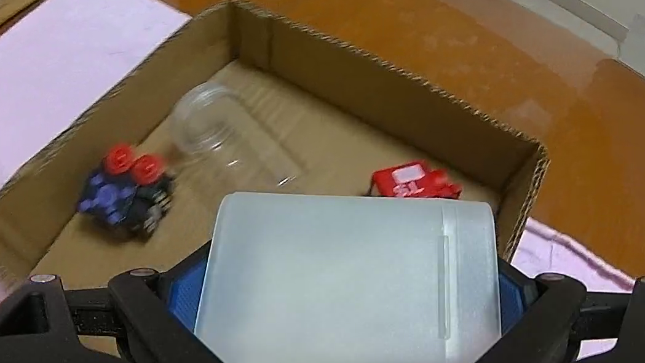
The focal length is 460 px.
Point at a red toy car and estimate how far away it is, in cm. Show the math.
Pixel: (415, 181)
Edge pixels: (371, 178), (453, 180)
Apparent size = √((453 − 371)² + (180 − 178)²) = 82 px
Real size ≈ 5.4 cm
Distance from the camera = focal length × real size / apparent size = 460 × 5.4 / 82 = 30.3 cm
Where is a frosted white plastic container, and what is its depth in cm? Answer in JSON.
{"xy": [350, 277], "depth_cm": 10.2}
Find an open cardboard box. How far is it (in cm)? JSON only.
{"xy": [383, 72], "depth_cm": 30.1}
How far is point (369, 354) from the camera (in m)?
0.091
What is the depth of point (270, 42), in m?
0.334
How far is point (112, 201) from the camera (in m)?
0.244
